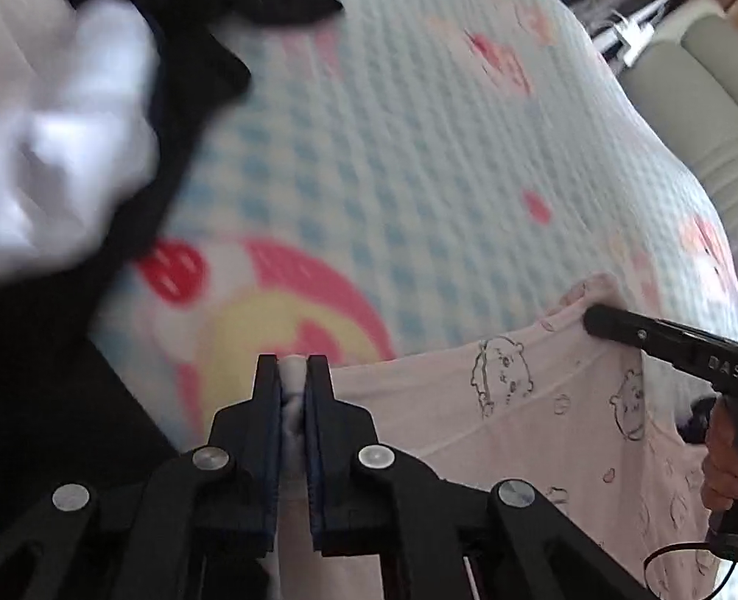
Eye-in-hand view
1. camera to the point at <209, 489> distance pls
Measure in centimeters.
6.9
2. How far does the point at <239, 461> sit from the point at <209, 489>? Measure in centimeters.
1.0
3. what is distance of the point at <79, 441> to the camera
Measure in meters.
0.106
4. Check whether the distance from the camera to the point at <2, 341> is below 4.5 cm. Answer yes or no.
no
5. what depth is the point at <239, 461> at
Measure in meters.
0.078
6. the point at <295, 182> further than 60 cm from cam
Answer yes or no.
no
